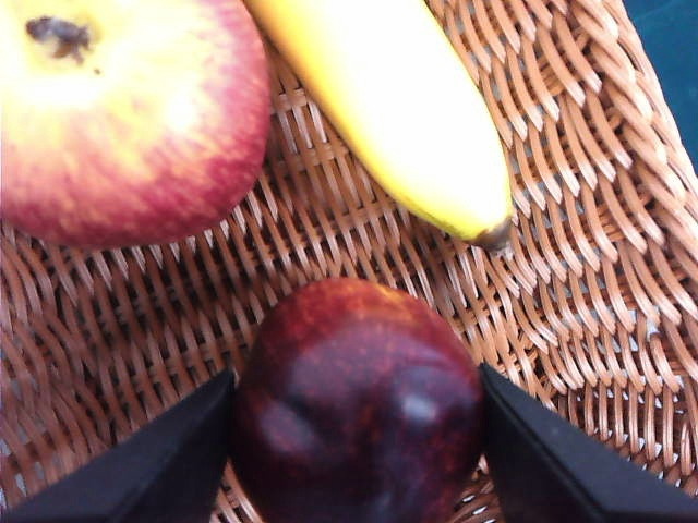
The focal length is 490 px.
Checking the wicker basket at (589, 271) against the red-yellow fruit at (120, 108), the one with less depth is the red-yellow fruit.
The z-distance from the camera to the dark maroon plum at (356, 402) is 9.3 centimetres.
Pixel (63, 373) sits 13.7 centimetres from the camera.
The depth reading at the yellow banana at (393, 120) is 12.4 centimetres.
